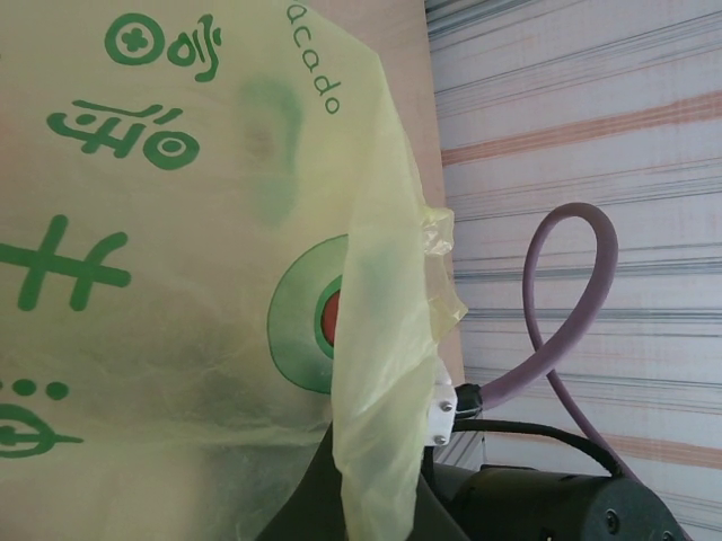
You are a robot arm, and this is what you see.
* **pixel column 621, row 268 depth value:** 27.2 inches
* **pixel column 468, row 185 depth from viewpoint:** 31.2 inches
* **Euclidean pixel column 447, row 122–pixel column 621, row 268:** 15.0 inches
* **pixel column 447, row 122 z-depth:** 31.3 inches
